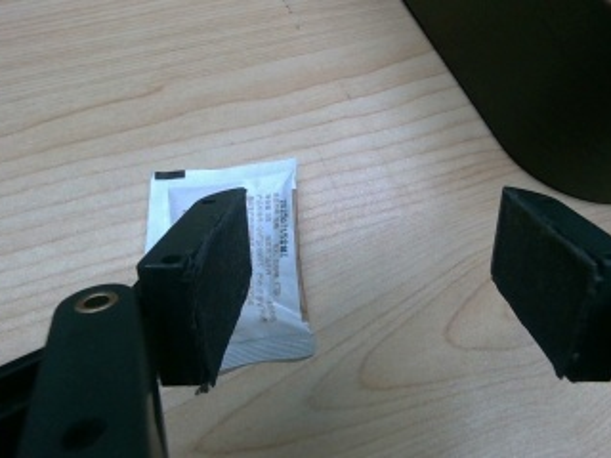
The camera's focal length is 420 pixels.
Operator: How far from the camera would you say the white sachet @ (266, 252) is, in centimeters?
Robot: 13.1
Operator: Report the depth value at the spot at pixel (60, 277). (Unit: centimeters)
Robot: 13.3
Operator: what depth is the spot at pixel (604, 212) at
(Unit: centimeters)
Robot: 14.3
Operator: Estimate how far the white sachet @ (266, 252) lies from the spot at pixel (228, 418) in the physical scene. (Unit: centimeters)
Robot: 4.8
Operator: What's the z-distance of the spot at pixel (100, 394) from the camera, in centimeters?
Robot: 5.4
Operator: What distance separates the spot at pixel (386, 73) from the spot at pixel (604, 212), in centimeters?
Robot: 10.2
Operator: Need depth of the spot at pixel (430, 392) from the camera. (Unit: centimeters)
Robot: 11.6
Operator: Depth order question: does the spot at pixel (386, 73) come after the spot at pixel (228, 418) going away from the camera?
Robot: Yep
